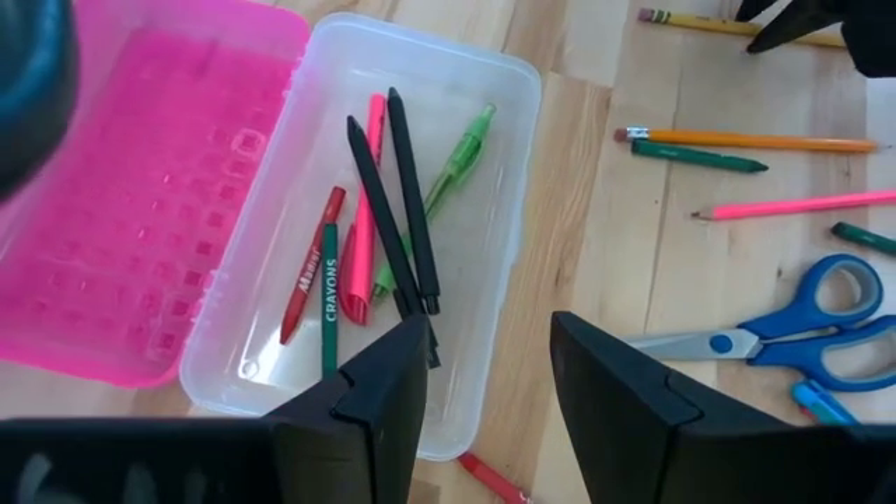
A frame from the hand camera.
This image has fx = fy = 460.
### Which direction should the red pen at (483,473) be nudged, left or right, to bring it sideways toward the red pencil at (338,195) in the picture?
Left

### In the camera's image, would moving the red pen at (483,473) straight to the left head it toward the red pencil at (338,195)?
Yes

